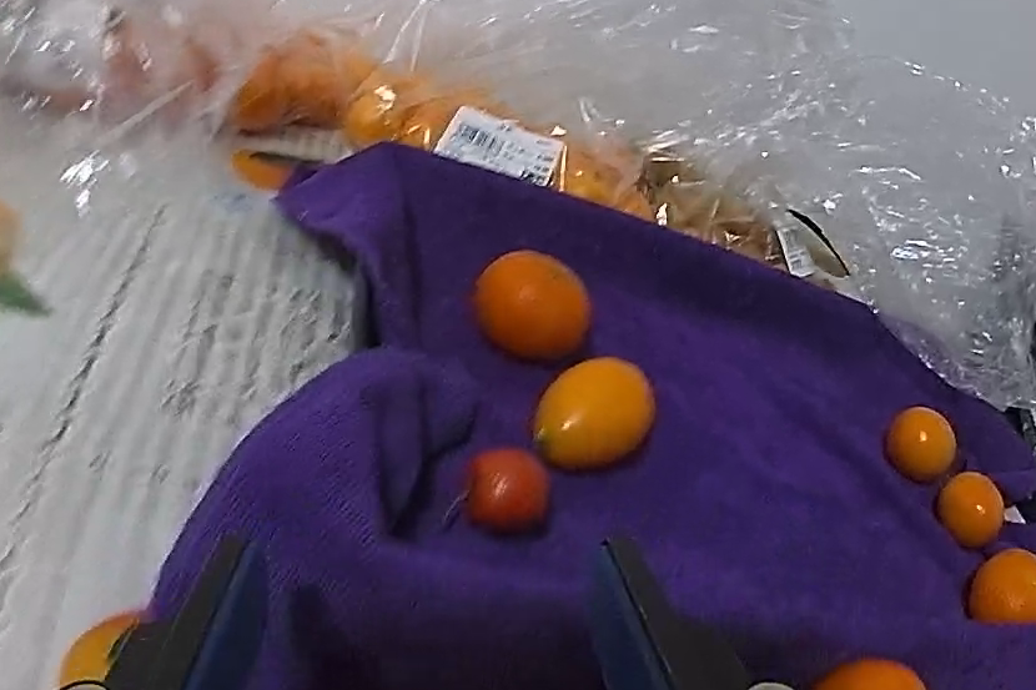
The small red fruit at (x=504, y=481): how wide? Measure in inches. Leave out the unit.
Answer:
0.8
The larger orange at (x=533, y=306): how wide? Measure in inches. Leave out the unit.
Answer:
1.6
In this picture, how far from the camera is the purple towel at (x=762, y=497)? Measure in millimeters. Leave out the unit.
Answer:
251
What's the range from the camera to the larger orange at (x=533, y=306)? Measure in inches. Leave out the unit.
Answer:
10.0
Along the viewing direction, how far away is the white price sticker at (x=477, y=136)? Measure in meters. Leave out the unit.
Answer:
0.372
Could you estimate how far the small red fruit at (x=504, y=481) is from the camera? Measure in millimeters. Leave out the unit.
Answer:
191
